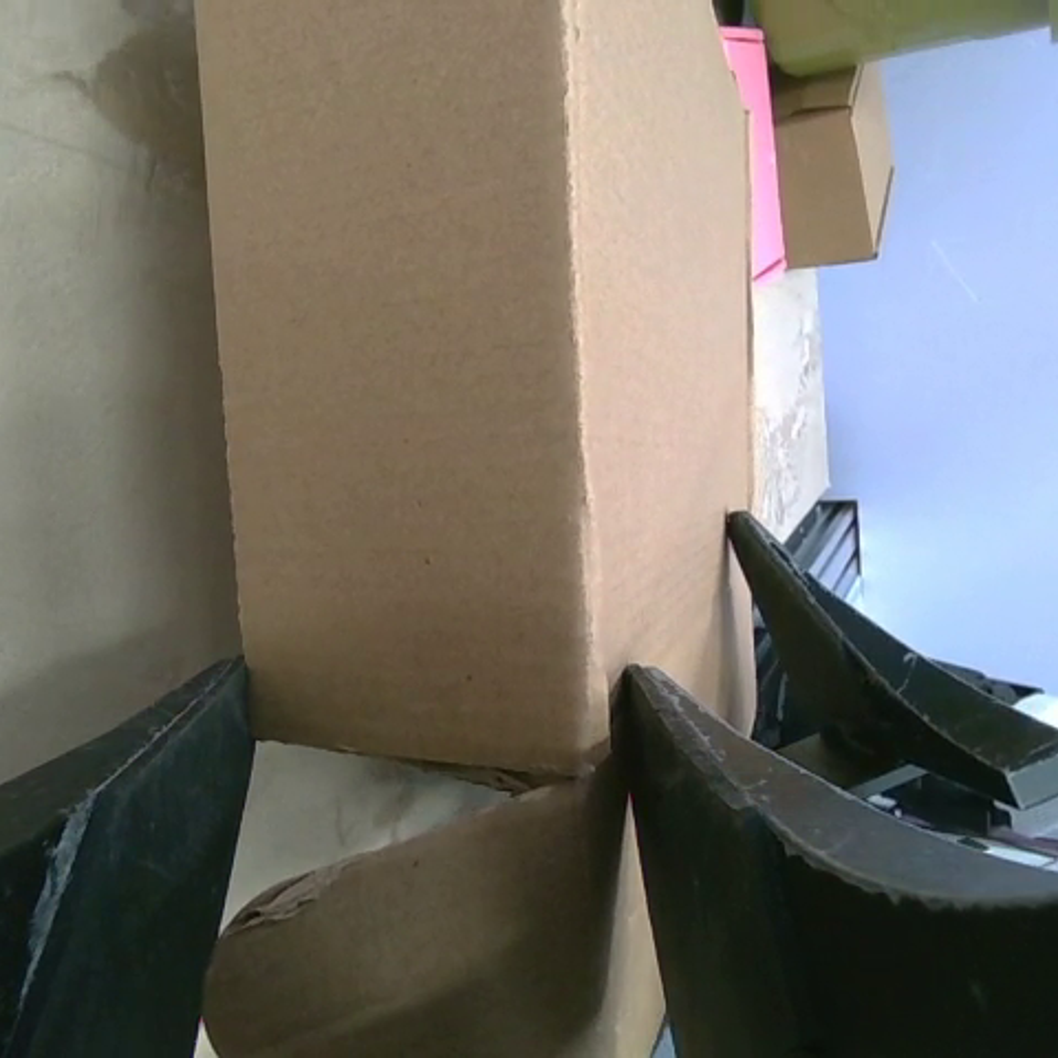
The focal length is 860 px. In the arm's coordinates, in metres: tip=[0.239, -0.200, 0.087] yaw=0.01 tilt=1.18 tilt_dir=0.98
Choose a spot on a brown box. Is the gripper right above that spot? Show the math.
Brown box: pixel (483, 937)
Where the gripper would land: (161, 648)
Offset right in the picture ≈ -0.021 m (measured parallel to the ground, though from here the point appears right of the landing spot)
Offset up in the picture ≈ -0.031 m
Picture right, in the arm's axes = (cos(yaw), sin(yaw)) = (cos(0.01), sin(0.01)) = (1.000, 0.010)
Picture up, in the arm's axes = (-sin(yaw), cos(yaw)) = (-0.010, 1.000)
Move = offset right * picture right + offset up * picture up = -0.021 * (1.000, 0.010) + (-0.031) * (-0.010, 1.000) = (-0.021, -0.031) m
Target = tip + move = (0.239, -0.200) + (-0.021, -0.031) = (0.218, -0.231) m
Distance to move = sqrt((-0.021)^2 + (-0.031)^2) = 0.037 m
Lined up (within 0.02 m)? 0.037 >= 0.02, so no
